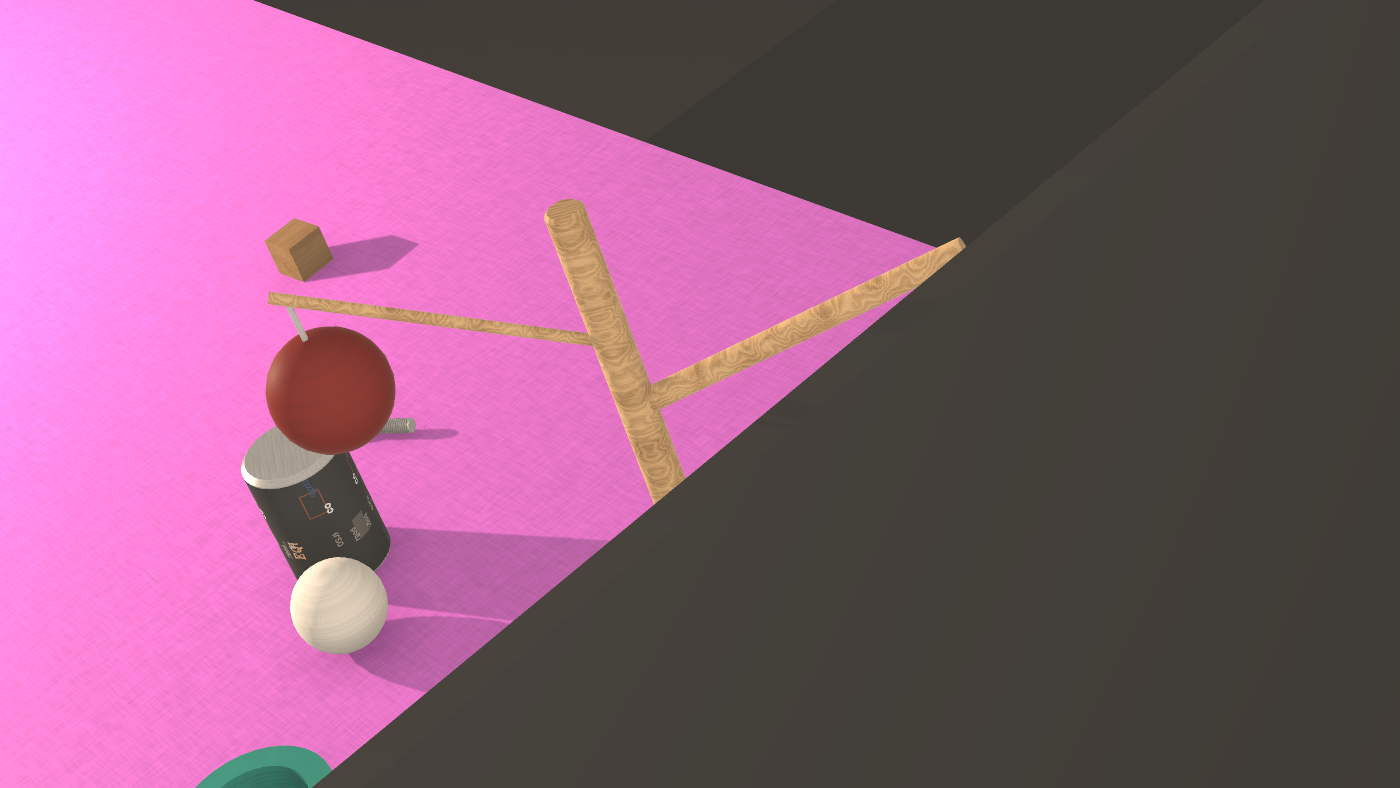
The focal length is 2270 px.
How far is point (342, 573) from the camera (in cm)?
155.0
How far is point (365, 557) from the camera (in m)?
1.63
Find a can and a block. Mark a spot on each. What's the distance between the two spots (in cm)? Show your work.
Can: pixel (314, 504), depth ≈ 158.7 cm
Block: pixel (299, 250), depth ≈ 197.5 cm
Offset across the image ≈ 21.6 cm
Depth offset = 197.5 - 158.7 = 38.8 cm
Distance = √(offset across the image² + depth offset²) = √(21.6² + 38.8²) = 44.4 cm
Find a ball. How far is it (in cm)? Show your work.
Pixel: (330, 390)
Opposite edges: (285, 345), (375, 435)
Size in the image = √((375 - 285)² + (435 - 345)²) = 127 px
True size ≈ 6.5 cm
Depth = focal length × true size / size in the image = 2270 × 6.5 / 127 = 116.2 cm
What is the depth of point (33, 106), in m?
2.42
